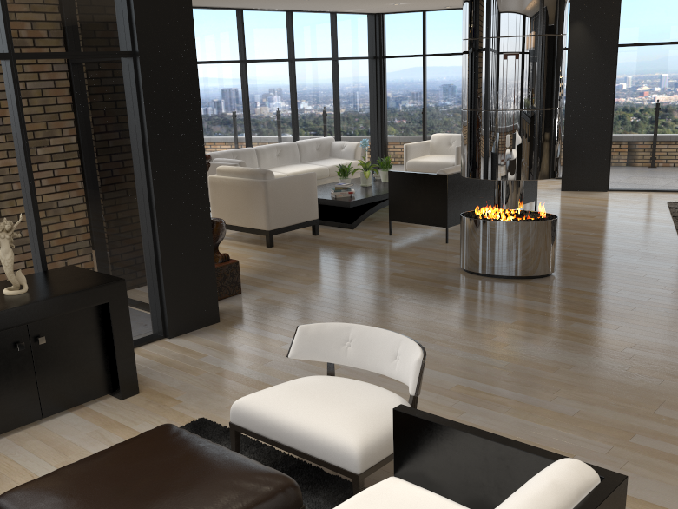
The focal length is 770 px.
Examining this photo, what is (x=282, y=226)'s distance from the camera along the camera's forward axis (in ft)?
28.4

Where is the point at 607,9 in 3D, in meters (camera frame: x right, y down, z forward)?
(3.69, -3.35, 10.81)

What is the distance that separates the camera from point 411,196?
8.64m

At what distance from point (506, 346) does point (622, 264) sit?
2.58m

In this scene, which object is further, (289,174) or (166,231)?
(289,174)

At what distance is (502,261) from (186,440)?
4448 millimetres

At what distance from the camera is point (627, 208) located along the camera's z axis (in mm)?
9999

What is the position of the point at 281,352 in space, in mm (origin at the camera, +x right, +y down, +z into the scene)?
(-402, 685, 5336)

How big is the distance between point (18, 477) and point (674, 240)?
693 cm

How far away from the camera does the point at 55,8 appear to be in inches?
191

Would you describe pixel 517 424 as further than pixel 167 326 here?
No

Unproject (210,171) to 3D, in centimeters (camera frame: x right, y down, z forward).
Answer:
(-173, -111, 1041)

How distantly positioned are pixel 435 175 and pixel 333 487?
534 cm

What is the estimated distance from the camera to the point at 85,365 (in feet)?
14.8

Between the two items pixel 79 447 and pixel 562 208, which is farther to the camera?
pixel 562 208

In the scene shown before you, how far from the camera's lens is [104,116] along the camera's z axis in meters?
5.19

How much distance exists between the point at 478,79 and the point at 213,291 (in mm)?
2912

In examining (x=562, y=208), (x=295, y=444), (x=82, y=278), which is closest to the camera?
(x=295, y=444)

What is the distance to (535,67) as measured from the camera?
648cm

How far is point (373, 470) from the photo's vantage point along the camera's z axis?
312 centimetres

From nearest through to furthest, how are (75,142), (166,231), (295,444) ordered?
(295,444) → (75,142) → (166,231)

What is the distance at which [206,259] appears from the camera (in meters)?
5.86

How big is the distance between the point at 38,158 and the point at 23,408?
161 centimetres
